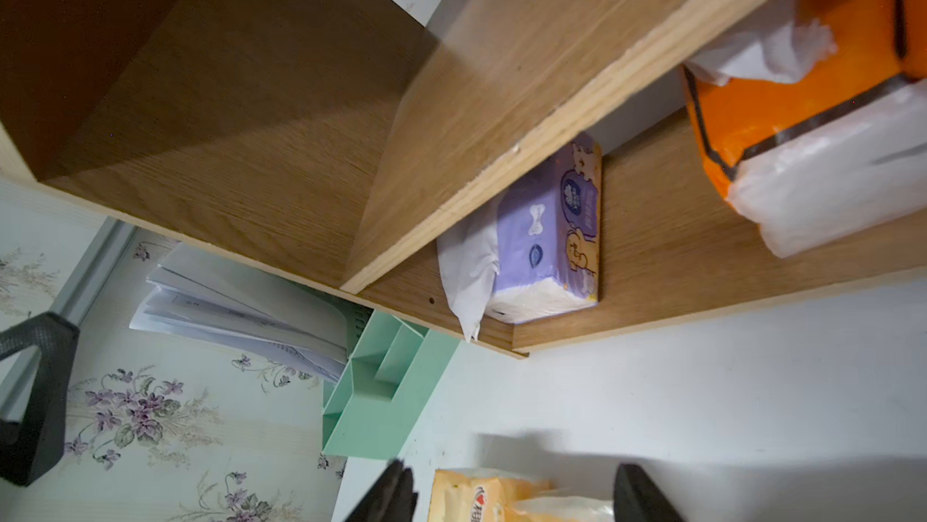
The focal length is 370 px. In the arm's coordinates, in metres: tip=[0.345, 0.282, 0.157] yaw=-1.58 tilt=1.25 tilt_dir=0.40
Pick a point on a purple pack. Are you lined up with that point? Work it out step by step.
Purple pack: pixel (552, 204)
Spot straight below the gripper: (754, 514)
Error right in the picture ≈ -0.035 m
Error up in the picture ≈ 0.159 m
Picture right, in the arm's axes = (cos(yaw), sin(yaw)) = (cos(-1.58), sin(-1.58)) = (-0.009, -1.000)
Picture up, in the arm's axes = (-sin(yaw), cos(yaw)) = (1.000, -0.009)
Move = error right * picture right + error up * picture up = -0.035 * (-0.009, -1.000) + 0.159 * (1.000, -0.009) = (0.159, 0.034) m
Target = tip + move = (0.345, 0.282) + (0.159, 0.034) = (0.504, 0.316) m
Length of the move = sqrt(0.159^2 + 0.034^2) = 0.163 m
Lined up (within 0.02 m)? 0.163 >= 0.02, so no
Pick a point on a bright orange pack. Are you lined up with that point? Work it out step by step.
Bright orange pack: pixel (922, 6)
Spot straight below the gripper: (754, 514)
Error right in the picture ≈ 0.123 m
Error up in the picture ≈ 0.116 m
Picture right, in the arm's axes = (cos(yaw), sin(yaw)) = (cos(-1.58), sin(-1.58)) = (-0.009, -1.000)
Picture up, in the arm's axes = (-sin(yaw), cos(yaw)) = (1.000, -0.009)
Move = error right * picture right + error up * picture up = 0.123 * (-0.009, -1.000) + 0.116 * (1.000, -0.009) = (0.115, -0.124) m
Target = tip + move = (0.345, 0.282) + (0.115, -0.124) = (0.460, 0.158) m
Length of the move = sqrt(0.115^2 + (-0.124)^2) = 0.169 m
Lined up (within 0.02 m)? 0.169 >= 0.02, so no
